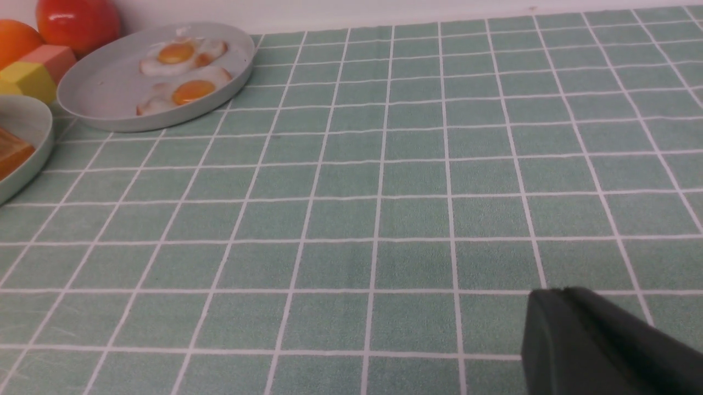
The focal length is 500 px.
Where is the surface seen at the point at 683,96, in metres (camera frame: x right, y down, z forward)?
(0.249, -0.085, 0.388)

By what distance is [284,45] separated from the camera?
0.529m

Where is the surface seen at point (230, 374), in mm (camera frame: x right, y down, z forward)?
(-68, 87, 259)

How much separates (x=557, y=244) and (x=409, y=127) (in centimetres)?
15.5

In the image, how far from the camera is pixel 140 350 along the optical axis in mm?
275

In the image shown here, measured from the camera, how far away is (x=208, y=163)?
0.393 m

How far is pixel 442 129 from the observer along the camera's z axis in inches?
15.39

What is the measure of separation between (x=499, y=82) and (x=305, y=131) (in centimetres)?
17.3

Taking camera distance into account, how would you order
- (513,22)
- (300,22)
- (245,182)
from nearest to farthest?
(245,182)
(513,22)
(300,22)

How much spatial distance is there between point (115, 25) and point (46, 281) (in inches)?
12.86

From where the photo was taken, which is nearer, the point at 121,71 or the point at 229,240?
the point at 229,240

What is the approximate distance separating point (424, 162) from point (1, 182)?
0.312 meters

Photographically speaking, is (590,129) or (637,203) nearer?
(637,203)

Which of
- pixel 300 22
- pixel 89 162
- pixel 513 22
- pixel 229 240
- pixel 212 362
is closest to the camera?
pixel 212 362

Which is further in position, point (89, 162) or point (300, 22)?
point (300, 22)

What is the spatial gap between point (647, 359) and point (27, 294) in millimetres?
346

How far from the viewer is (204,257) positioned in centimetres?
32.0

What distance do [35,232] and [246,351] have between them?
0.201 m

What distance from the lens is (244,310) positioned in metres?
0.287

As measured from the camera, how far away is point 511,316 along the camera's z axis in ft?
0.872

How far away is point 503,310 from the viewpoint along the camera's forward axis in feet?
0.883

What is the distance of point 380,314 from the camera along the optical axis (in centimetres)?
27.6

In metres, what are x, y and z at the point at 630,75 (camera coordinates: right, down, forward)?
(0.223, -0.109, 0.416)
